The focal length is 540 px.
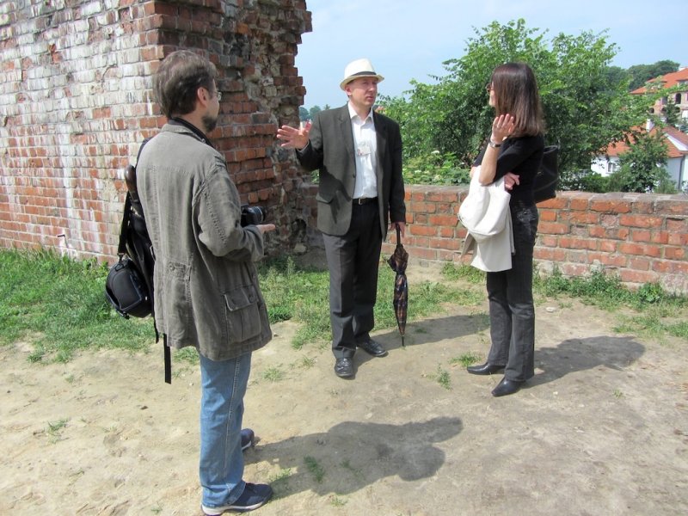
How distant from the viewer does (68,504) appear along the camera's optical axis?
8.27 feet

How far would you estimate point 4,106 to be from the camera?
620 centimetres

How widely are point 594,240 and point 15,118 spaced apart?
20.7ft

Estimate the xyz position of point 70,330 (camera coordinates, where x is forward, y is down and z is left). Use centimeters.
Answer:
(448, 61, 228)

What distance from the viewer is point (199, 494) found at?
253cm

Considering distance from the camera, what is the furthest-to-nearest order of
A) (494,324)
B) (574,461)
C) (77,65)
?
(77,65), (494,324), (574,461)

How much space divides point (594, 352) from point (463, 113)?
933 cm

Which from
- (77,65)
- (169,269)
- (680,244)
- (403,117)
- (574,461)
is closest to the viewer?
(169,269)

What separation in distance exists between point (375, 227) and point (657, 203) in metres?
2.53

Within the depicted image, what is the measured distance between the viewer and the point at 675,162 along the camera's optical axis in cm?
5403

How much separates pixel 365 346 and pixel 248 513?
1.73 meters

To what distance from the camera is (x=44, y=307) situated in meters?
5.03

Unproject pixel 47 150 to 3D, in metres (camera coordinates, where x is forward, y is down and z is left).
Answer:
(5.92, -1.19, 3.27)

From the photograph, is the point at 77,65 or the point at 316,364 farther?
the point at 77,65

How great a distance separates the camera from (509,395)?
3.27 m

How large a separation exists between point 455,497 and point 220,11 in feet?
15.3

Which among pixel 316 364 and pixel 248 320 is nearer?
pixel 248 320

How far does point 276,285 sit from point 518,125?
299 centimetres

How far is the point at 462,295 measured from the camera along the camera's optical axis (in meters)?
4.95

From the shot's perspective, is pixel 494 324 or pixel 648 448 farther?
pixel 494 324

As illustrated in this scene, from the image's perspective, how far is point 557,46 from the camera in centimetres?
1407

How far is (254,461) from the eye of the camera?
109 inches

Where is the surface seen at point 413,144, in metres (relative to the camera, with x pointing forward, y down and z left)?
(13.38, -2.84, -1.73)
